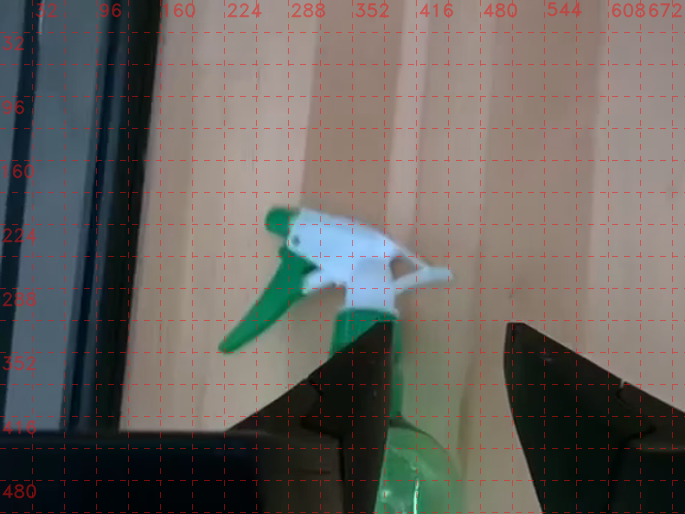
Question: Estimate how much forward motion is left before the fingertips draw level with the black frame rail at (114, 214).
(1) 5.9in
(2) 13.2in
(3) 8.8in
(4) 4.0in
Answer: (1) 5.9in

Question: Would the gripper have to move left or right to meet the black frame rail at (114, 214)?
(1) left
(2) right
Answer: (1) left

